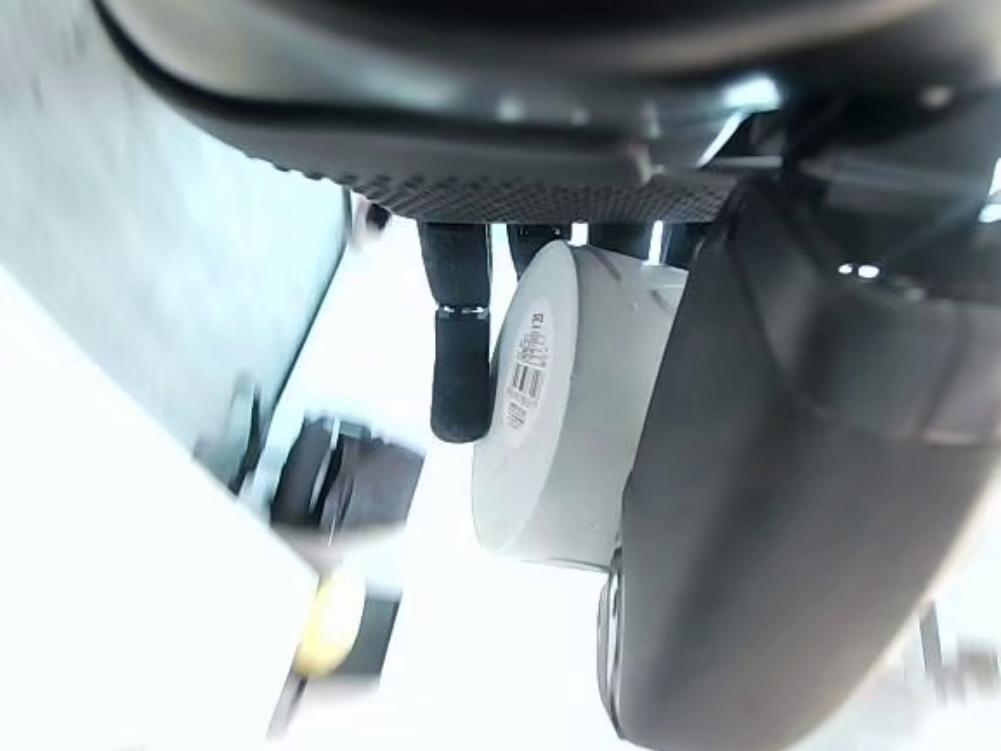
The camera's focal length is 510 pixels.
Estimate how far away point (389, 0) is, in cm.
3.9
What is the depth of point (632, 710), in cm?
7.4
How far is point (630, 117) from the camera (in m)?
0.047
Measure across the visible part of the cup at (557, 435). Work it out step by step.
Actual size ≈ 6.5 cm
Edges: (524, 561), (608, 250)
Size in the image = √((608 - 524)² + (561 - 250)²) = 322 px
